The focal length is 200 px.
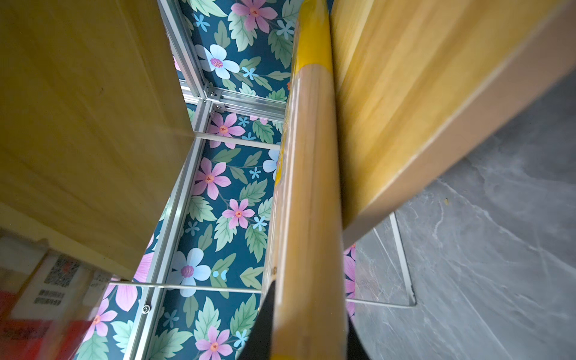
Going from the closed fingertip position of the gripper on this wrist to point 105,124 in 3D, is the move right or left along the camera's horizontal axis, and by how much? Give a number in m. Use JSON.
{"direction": "left", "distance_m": 0.146}

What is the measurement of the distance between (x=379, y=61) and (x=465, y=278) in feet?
0.728

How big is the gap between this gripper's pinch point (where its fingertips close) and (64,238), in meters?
0.159

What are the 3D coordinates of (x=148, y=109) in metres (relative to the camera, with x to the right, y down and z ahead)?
(-0.151, -0.059, 0.198)

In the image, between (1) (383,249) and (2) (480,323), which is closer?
(2) (480,323)

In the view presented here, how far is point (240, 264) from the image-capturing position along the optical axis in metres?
0.449

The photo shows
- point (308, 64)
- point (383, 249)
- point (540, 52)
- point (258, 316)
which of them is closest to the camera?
point (540, 52)

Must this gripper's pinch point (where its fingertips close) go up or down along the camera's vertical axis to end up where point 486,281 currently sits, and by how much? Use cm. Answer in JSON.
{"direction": "down", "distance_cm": 3.8}

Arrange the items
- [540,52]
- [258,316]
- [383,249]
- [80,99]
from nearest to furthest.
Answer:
[540,52] < [258,316] < [80,99] < [383,249]

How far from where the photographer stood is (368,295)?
0.351m

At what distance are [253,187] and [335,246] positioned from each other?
456 mm

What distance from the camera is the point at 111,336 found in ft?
1.229

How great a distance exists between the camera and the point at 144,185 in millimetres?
210

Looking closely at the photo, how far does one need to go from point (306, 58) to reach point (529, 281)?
0.706ft

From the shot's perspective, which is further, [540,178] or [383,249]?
[383,249]

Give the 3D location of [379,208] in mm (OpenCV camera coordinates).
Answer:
(27, 11, 70)

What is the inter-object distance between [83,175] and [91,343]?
1.424ft

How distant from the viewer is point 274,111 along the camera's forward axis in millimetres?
530

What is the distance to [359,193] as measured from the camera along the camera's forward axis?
7.5cm

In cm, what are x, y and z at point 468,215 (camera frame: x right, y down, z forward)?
(16.5, 3.9, 20.0)

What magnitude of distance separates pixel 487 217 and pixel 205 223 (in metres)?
0.479

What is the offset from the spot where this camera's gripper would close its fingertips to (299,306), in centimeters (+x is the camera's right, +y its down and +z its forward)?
(0.1, -1.8, -4.1)

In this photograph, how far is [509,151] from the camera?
0.172 m

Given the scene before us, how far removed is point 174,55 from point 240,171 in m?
0.254

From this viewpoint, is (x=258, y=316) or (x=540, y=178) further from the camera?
(x=540, y=178)

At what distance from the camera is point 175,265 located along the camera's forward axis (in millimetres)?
423

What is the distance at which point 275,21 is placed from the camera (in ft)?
1.091
